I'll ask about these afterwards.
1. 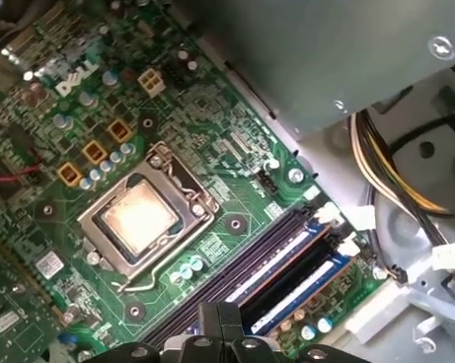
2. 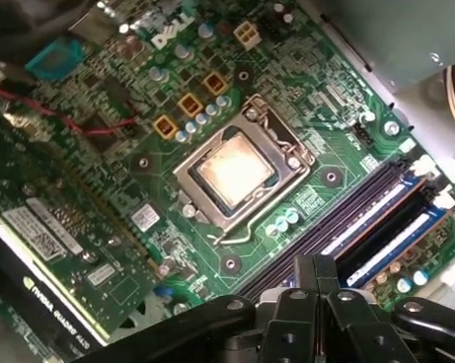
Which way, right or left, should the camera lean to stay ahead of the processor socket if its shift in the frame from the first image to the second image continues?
Right

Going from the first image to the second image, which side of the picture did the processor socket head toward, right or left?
Right

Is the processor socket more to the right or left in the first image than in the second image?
Left

